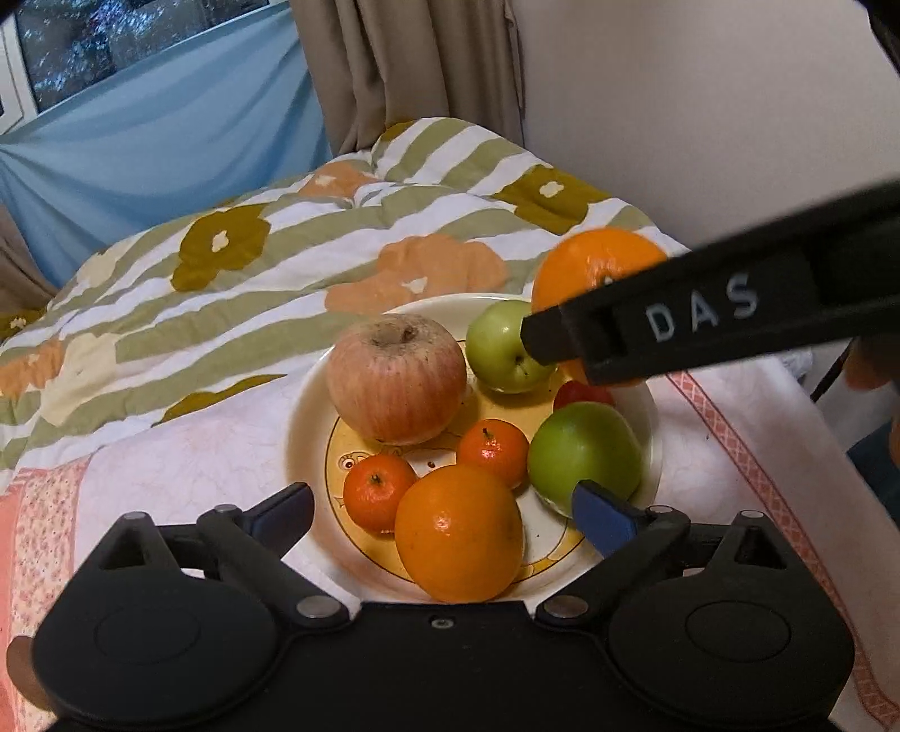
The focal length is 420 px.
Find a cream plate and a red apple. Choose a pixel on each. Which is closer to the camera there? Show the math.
Cream plate: at (306, 416), depth: about 23.1 cm
Red apple: at (396, 376), depth: about 18.9 cm
Comparison: 18.9 < 23.1
Closer: red apple
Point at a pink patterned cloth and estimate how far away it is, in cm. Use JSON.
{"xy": [185, 467], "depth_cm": 24.7}
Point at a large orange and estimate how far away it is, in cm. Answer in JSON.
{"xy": [458, 535], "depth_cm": 15.2}
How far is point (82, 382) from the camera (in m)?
0.590
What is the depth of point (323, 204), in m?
0.750
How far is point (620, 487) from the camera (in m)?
0.164
